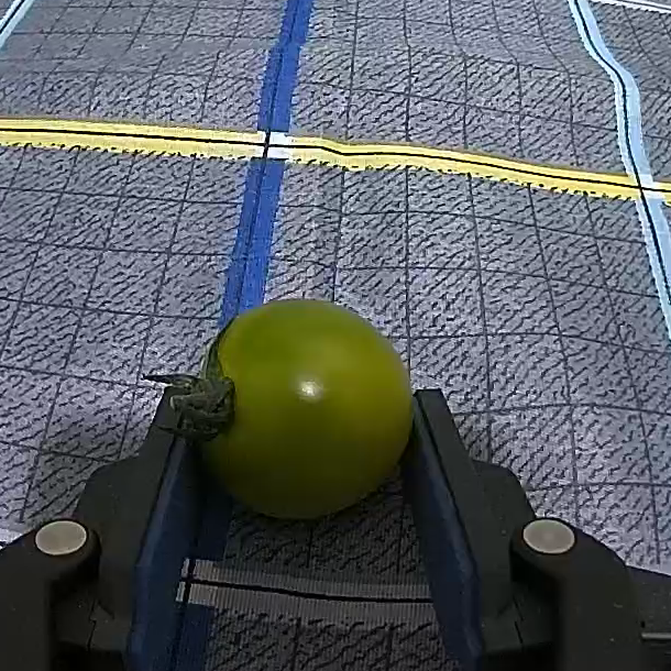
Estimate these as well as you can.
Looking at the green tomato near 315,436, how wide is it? 28 mm
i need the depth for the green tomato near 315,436 97 mm
